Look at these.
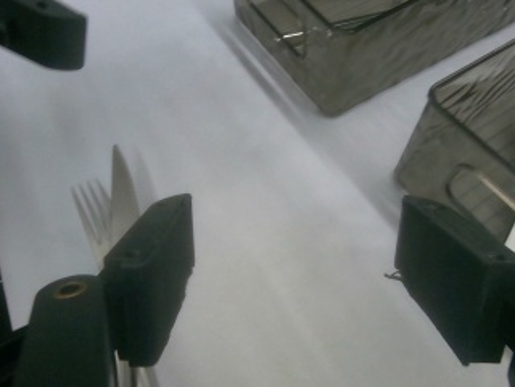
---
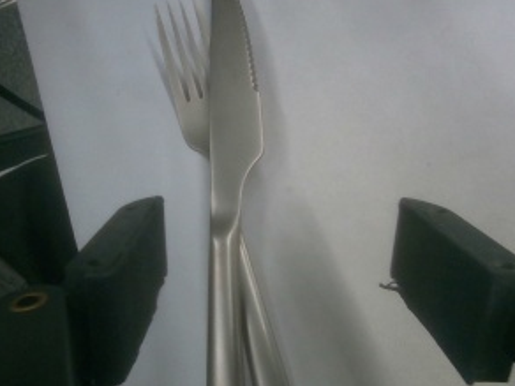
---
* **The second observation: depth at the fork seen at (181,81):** 6.7 in
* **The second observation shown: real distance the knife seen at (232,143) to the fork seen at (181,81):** 1.6 in
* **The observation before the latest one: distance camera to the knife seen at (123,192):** 8.8 in
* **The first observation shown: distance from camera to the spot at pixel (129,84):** 11.4 in
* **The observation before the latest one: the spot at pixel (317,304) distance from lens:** 7.8 in
